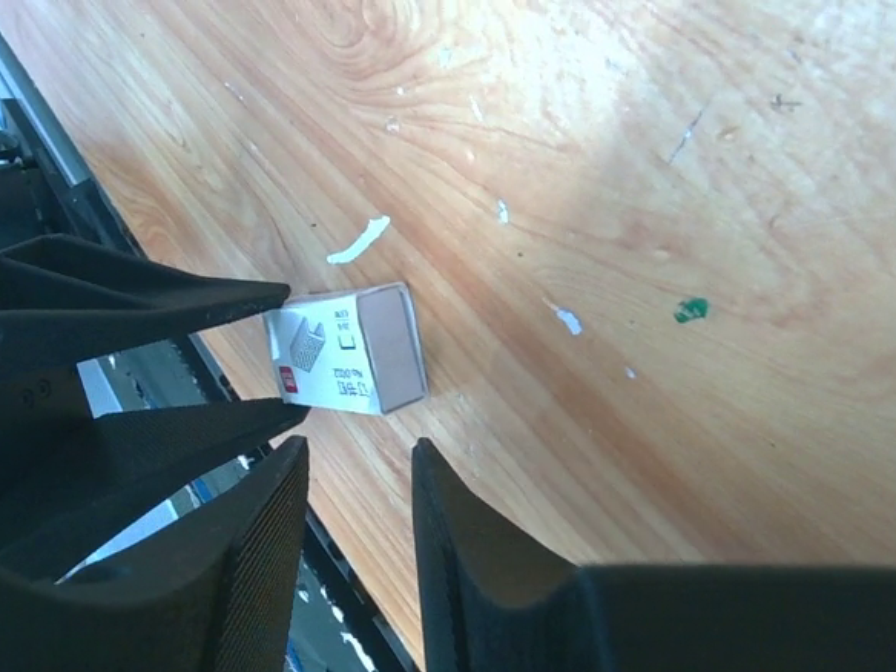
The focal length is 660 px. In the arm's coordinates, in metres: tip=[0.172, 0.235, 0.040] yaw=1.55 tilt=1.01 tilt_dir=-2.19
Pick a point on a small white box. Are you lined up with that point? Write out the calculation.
Small white box: pixel (344, 336)
Going straight down, the gripper lands at: (452, 417)
Error right in the image ≈ -0.022 m
Error up in the image ≈ 0.019 m
Image right, in the arm's axes = (cos(yaw), sin(yaw)) = (cos(1.55), sin(1.55)) = (0.021, 1.000)
Image up, in the arm's axes = (-sin(yaw), cos(yaw)) = (-1.000, 0.021)
Move = error right · image right + error up · image up = -0.022 · (0.021, 1.000) + 0.019 · (-1.000, 0.021) = (-0.019, -0.022) m
Target = tip + move = (0.172, 0.235) + (-0.019, -0.022) = (0.153, 0.213) m
Length of the move = √((-0.019)² + (-0.022)²) = 0.029 m
Lined up (within 0.02 m)? 0.029 ≥ 0.02, so no
